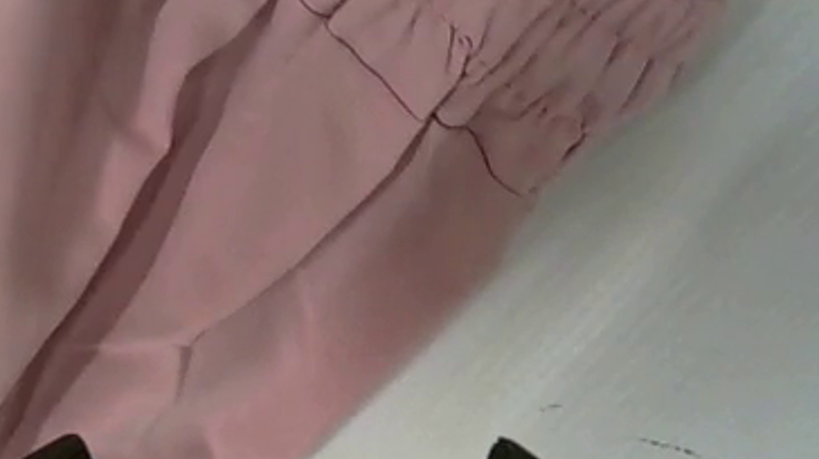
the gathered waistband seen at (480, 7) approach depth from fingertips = 0.064 meters
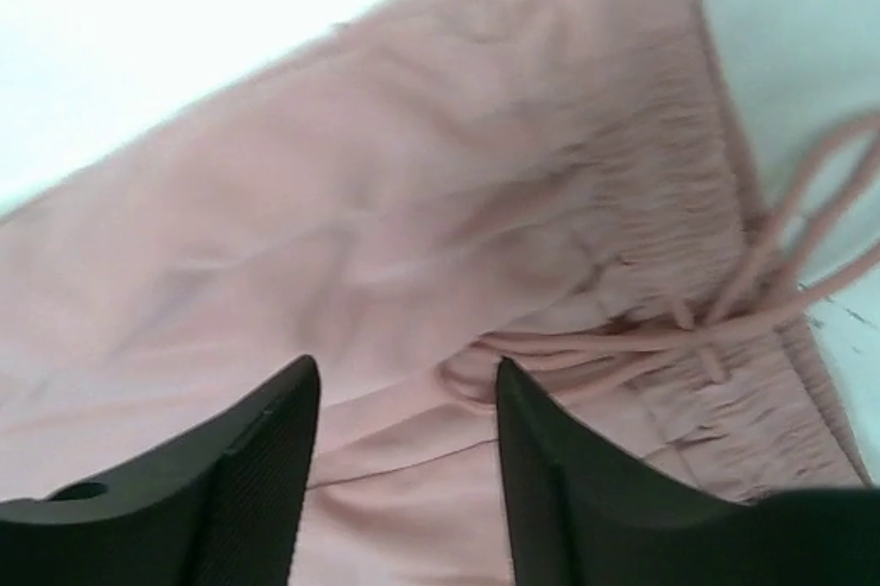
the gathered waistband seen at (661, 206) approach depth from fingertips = 0.068 meters
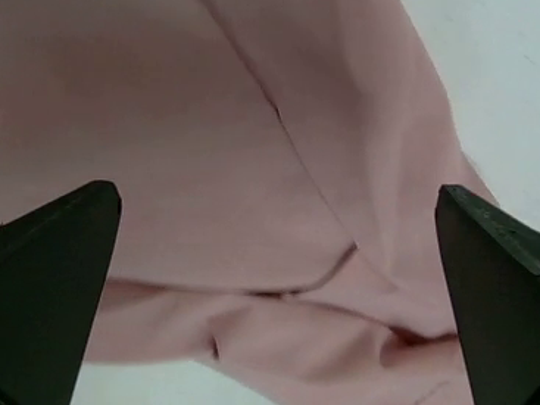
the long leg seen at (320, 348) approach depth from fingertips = 0.008 meters
